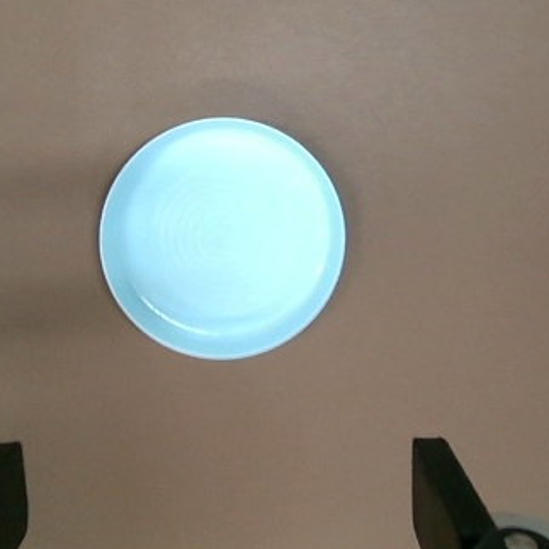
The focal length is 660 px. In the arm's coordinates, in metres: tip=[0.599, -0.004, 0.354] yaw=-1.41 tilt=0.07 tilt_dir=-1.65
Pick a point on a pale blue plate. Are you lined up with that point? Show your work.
Pale blue plate: at (221, 226)
Spot straight below the gripper: (214, 231)
Error right in the picture ≈ 0.006 m
Error up in the picture ≈ 0.004 m
Picture right, in the arm's axes = (cos(yaw), sin(yaw)) = (cos(-1.41), sin(-1.41)) = (0.160, -0.987)
Picture up, in the arm's axes = (-sin(yaw), cos(yaw)) = (0.987, 0.160)
Move = error right · picture right + error up · picture up = 0.006 · (0.160, -0.987) + 0.004 · (0.987, 0.160) = (0.005, -0.005) m
Goal = tip + move = (0.599, -0.004) + (0.005, -0.005) = (0.604, -0.009) m
Length of the move = √(0.005² + (-0.005)²) = 0.007 m
Lined up (within 0.02 m)? 0.007 < 0.02, so yes
